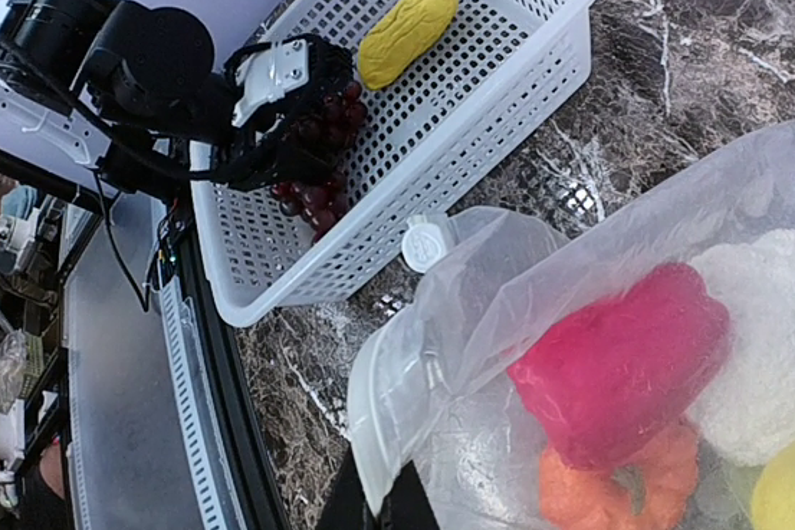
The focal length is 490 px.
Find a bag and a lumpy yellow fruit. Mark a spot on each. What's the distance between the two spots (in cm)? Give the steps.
Bag: pixel (745, 277), depth ~ 19.6 cm
Lumpy yellow fruit: pixel (423, 15), depth ~ 40.6 cm
Difference in the image plane ~ 24.7 cm
Depth difference = 40.6 - 19.6 = 21.0 cm
Distance = sqrt(difference in the image plane**2 + depth difference**2) = sqrt(24.7**2 + 21.0**2) = 32.4 cm
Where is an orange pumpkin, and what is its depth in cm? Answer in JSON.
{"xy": [630, 506], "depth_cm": 16.9}
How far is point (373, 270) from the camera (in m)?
0.38
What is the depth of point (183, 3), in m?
0.68
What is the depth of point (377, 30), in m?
0.43
